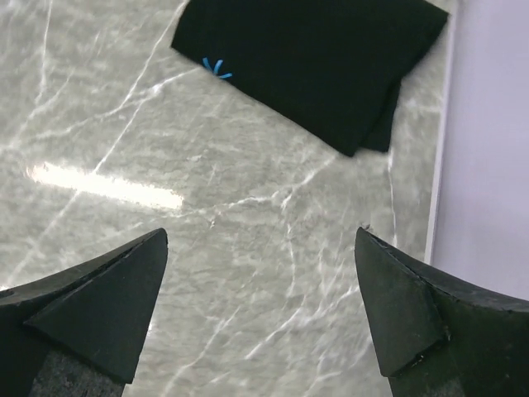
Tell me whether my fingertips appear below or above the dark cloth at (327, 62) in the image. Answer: below
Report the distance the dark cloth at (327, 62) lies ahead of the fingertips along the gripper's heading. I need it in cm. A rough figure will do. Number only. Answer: 30
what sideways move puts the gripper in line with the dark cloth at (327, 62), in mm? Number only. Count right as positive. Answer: 71
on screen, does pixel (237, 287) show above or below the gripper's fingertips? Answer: below
